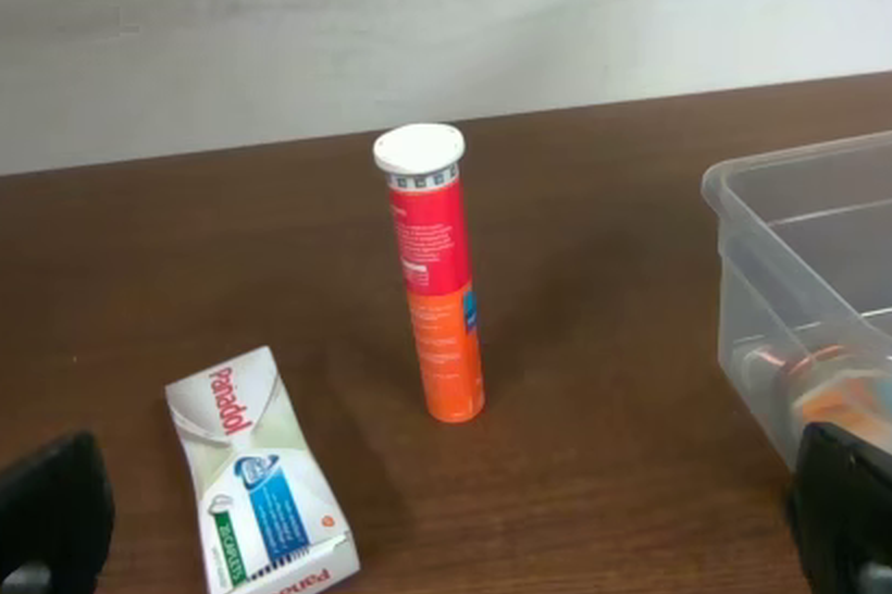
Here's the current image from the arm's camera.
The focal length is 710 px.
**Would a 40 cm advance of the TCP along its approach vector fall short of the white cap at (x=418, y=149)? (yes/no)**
No

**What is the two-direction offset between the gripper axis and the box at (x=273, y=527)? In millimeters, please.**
Left by 65 mm, then down by 137 mm

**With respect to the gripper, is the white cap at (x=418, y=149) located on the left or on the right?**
Left

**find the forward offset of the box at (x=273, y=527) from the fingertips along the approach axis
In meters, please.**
0.10 m

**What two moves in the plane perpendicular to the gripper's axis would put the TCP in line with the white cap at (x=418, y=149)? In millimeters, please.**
Left by 14 mm, then down by 23 mm

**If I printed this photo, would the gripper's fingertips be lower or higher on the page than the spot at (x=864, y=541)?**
Higher

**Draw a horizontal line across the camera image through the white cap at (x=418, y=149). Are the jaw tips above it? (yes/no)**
No

